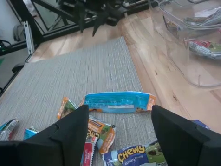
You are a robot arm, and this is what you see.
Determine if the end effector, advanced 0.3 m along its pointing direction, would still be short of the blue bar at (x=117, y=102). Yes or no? no
